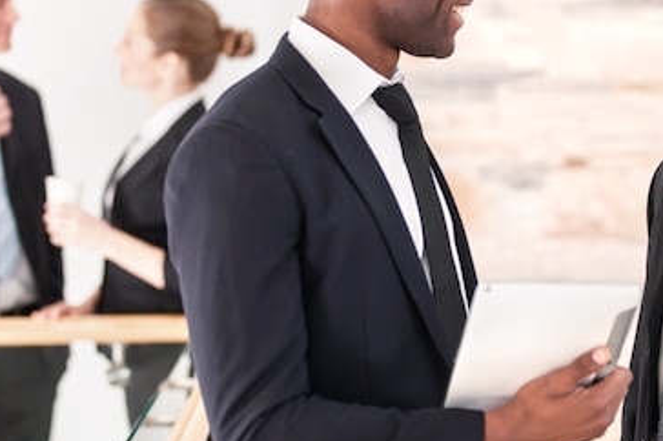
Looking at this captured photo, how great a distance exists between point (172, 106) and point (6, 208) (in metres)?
0.63

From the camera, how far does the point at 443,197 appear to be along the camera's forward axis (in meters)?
2.00

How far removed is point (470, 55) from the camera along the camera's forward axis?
458 centimetres

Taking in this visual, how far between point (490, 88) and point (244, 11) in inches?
32.7

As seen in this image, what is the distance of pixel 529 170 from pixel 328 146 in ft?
9.41

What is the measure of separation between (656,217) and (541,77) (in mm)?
2198

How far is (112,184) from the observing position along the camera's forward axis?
4.72m

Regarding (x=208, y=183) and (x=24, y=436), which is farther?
(x=24, y=436)

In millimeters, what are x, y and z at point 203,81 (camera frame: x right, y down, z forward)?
(-411, -447, 4677)

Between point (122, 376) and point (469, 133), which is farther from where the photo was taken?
point (469, 133)

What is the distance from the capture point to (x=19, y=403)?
10.9 feet

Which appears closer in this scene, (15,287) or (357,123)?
(357,123)

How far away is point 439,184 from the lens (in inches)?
79.4

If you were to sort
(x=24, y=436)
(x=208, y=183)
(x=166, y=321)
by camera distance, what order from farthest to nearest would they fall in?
1. (x=166, y=321)
2. (x=24, y=436)
3. (x=208, y=183)

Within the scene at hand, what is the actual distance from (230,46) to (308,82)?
290 centimetres

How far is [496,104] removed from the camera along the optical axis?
459cm

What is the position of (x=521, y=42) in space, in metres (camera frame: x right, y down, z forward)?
(0.60, -0.56, 4.60)

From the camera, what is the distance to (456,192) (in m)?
4.60

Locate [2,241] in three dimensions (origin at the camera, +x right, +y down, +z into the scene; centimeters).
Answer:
(-105, 7, 470)

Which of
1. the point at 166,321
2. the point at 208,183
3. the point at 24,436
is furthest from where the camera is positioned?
the point at 166,321

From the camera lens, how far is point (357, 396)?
1779 mm

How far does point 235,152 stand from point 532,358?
0.43 meters

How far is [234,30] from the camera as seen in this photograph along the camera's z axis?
15.4 ft
